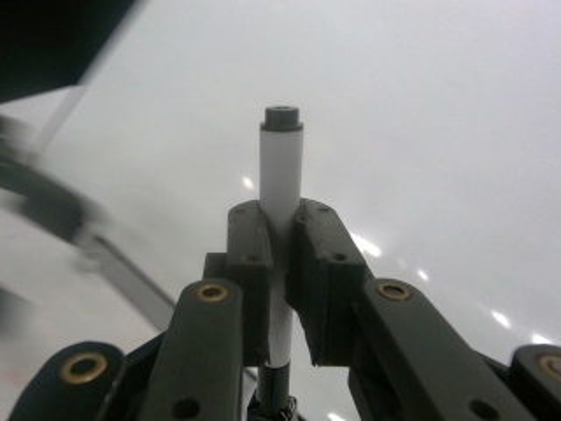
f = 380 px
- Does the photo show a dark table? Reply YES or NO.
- NO
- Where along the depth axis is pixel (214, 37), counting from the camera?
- Roughly 0.296m
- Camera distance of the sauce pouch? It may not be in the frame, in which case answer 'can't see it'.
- can't see it
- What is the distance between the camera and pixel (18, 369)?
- Roughly 0.217m
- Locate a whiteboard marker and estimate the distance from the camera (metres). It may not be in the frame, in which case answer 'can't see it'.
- (279, 165), 0.093m
